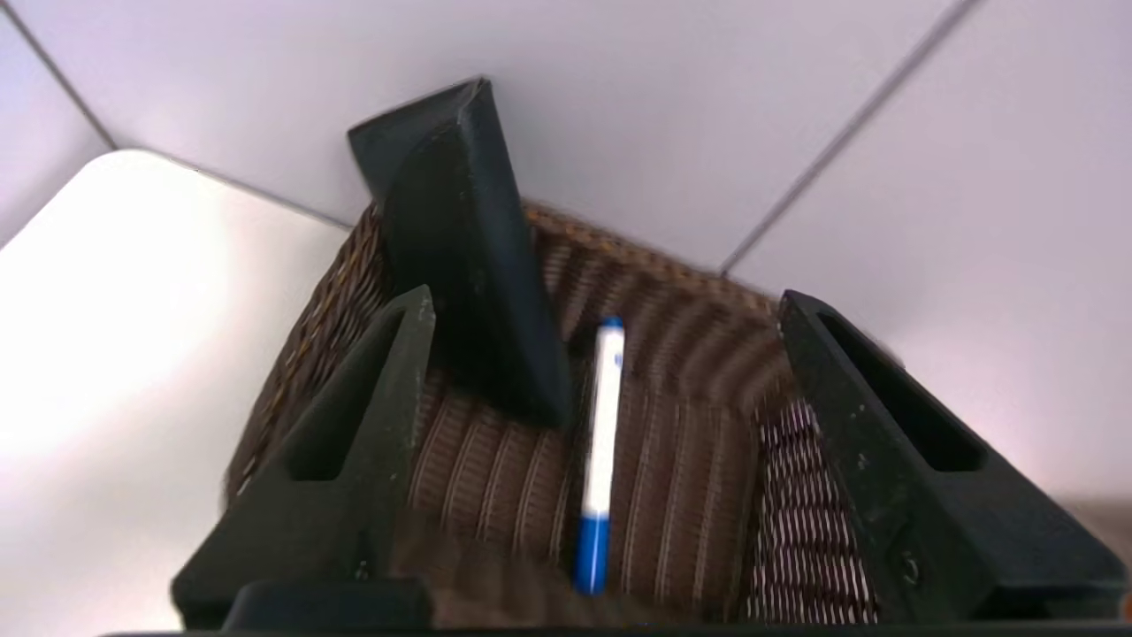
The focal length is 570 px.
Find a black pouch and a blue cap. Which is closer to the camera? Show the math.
Black pouch: at (460, 248), depth: about 25.5 cm
Blue cap: at (593, 554), depth: about 31.4 cm
Depths: 25.5 < 31.4
Closer to the camera: black pouch
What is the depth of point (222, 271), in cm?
36.7
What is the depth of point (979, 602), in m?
0.064
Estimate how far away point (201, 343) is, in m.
0.346
